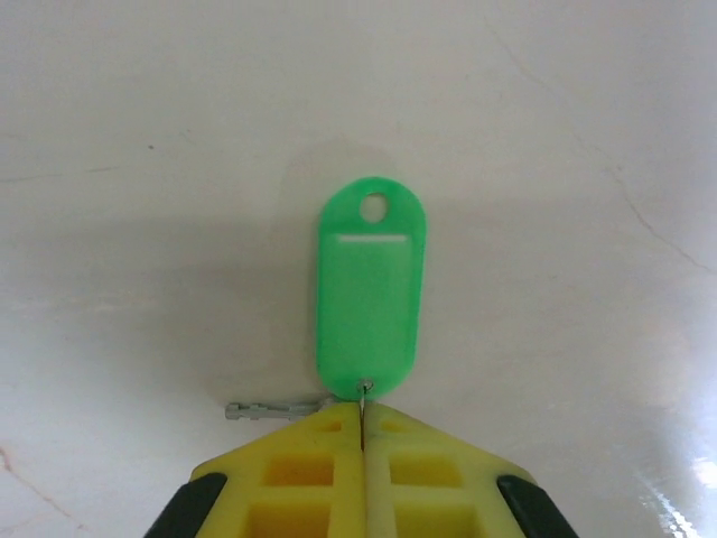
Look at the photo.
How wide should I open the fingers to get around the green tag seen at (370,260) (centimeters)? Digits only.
2.2
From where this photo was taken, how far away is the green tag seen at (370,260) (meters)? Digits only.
0.090
